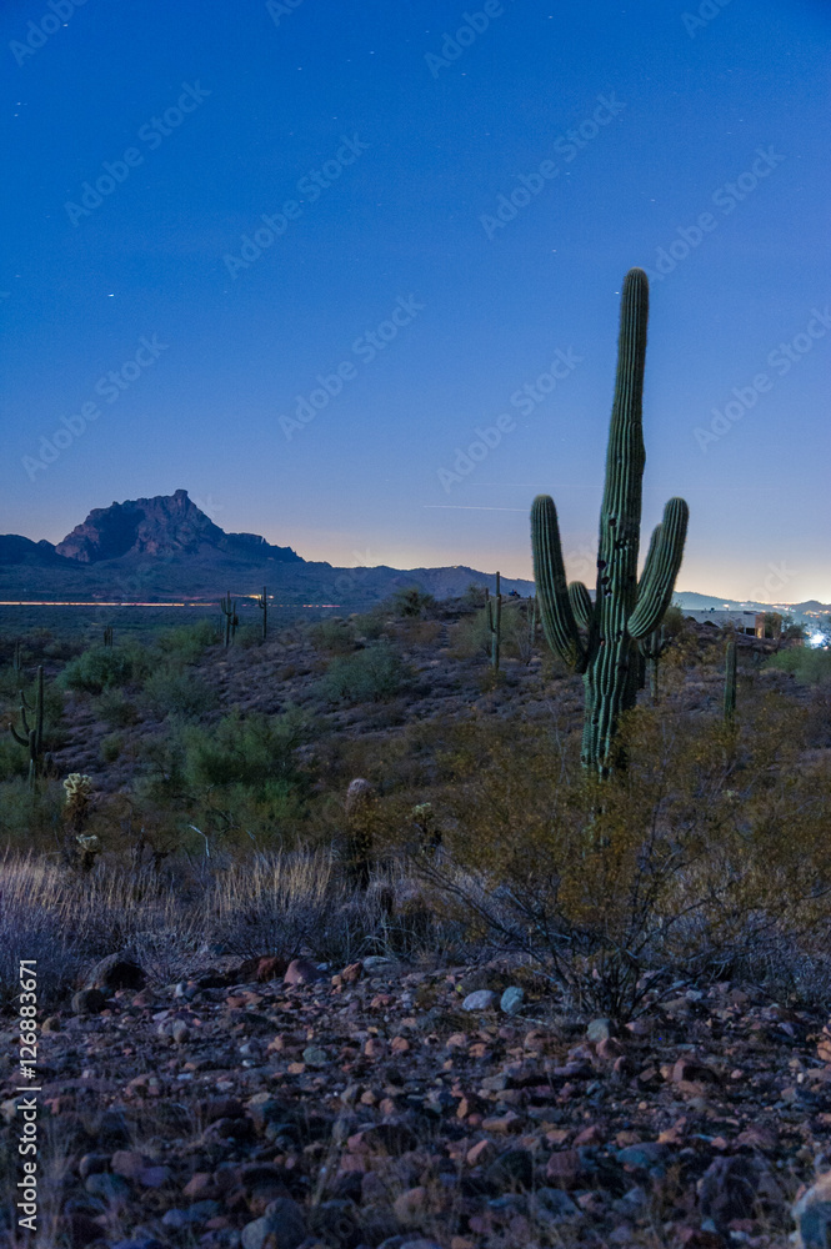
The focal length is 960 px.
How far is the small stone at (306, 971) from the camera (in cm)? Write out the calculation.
Opposite edges: (285, 973), (324, 973)
Physical size ≈ 28.8 cm
Apparent size = 324 - 285 = 39 px
Depth = focal length * physical size / apparent size = 960 * 28.8 / 39 = 708.9 cm
